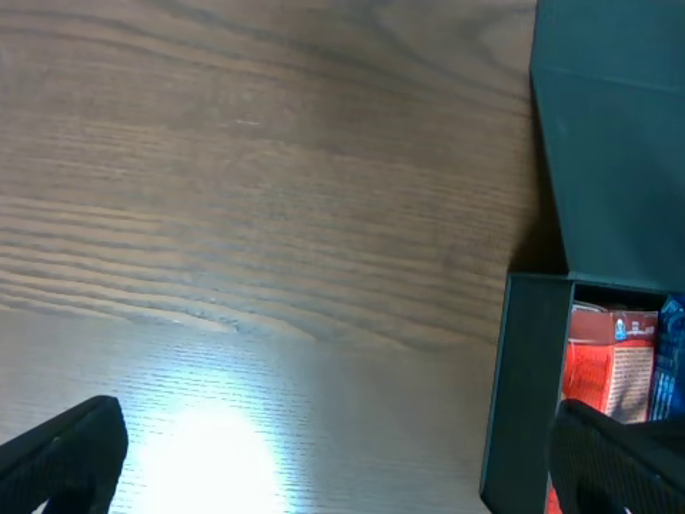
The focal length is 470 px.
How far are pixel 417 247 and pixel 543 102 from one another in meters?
0.15

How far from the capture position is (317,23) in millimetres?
351

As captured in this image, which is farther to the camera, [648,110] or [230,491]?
[648,110]

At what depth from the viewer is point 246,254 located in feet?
1.13

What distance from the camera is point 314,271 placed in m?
0.35

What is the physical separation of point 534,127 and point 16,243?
40.2cm

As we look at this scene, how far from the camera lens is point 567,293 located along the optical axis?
29.7 centimetres

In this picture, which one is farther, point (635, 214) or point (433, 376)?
point (433, 376)

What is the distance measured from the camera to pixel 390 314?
0.36 metres

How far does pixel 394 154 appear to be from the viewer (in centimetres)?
35.9

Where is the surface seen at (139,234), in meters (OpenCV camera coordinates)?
(-0.149, -0.016, 0.336)

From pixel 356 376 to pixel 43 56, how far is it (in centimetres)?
32.8

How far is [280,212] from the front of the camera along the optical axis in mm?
348

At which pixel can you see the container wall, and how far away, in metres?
(523, 386), 0.338 metres

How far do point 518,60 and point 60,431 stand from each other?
1.301 ft

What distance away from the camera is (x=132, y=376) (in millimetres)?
336

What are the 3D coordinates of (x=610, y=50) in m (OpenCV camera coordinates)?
(0.217, -0.168, 0.378)

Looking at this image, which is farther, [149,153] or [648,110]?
[648,110]
